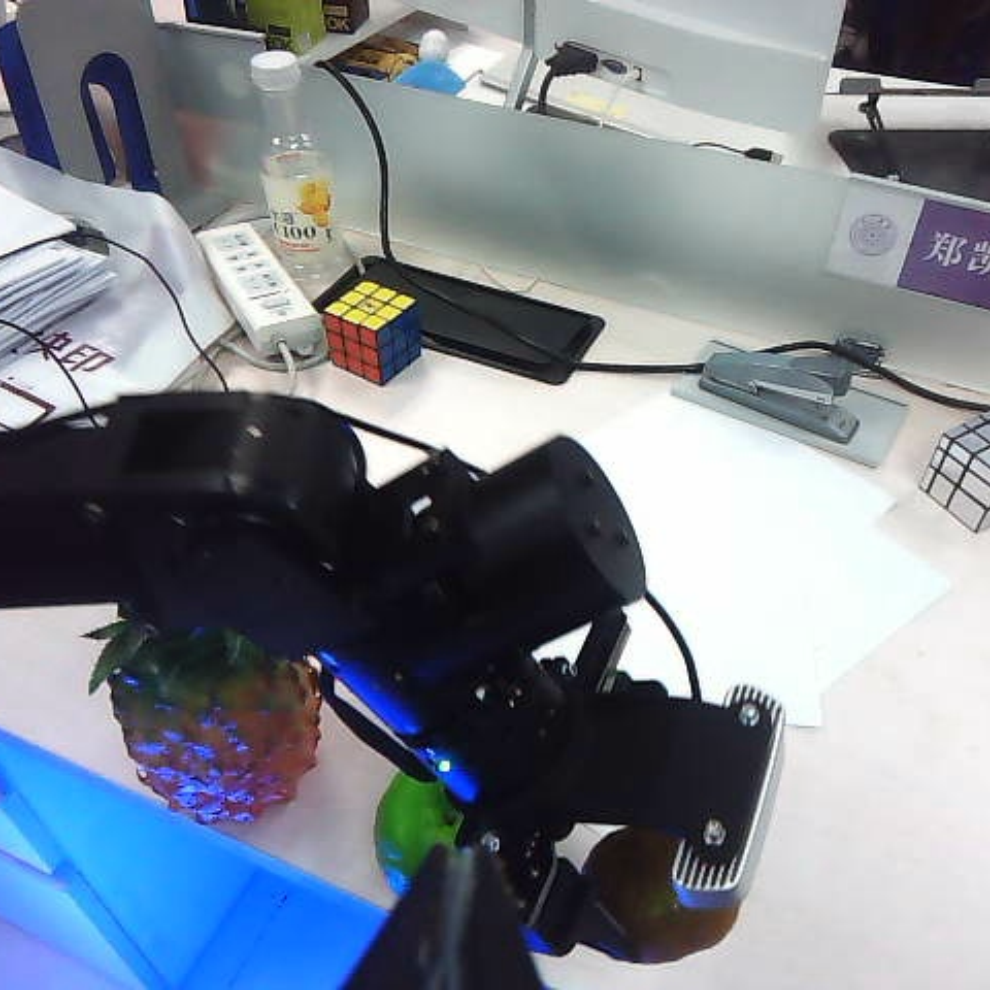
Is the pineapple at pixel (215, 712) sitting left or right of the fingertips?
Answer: left
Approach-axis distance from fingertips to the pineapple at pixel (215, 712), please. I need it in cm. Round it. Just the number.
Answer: 27
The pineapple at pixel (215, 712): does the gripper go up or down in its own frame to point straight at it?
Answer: down
